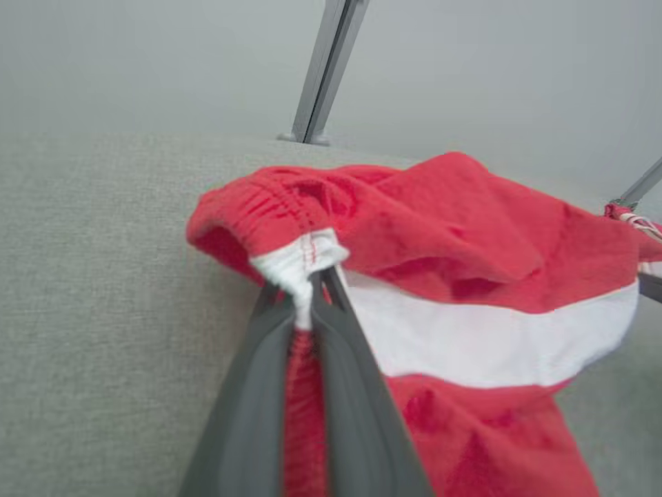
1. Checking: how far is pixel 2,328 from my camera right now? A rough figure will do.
13 cm.
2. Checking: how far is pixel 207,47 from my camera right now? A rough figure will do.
49 cm.
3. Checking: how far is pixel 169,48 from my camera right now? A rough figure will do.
47 cm.
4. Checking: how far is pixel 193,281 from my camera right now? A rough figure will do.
17 cm.
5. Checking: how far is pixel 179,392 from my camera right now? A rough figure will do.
13 cm.
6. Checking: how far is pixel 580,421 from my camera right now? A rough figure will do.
19 cm.
